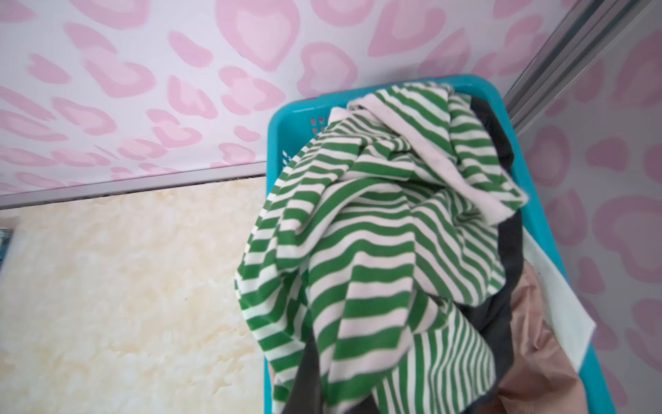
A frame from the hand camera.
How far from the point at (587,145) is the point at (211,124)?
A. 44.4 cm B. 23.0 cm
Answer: A
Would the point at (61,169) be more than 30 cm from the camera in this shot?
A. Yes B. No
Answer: A
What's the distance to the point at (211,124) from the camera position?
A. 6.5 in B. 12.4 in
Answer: B
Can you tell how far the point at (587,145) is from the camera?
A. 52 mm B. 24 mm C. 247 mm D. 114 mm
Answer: C
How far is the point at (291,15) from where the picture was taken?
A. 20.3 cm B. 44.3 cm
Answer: A
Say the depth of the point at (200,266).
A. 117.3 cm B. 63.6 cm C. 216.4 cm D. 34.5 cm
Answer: D
